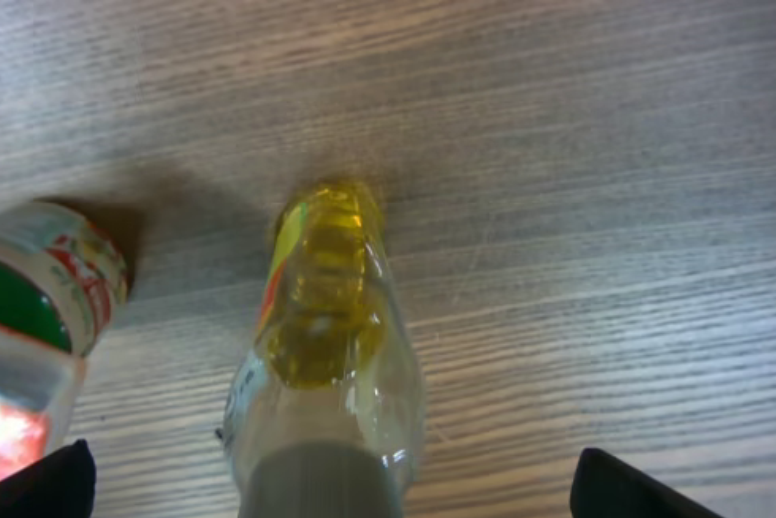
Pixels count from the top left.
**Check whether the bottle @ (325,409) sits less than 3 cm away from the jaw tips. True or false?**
true

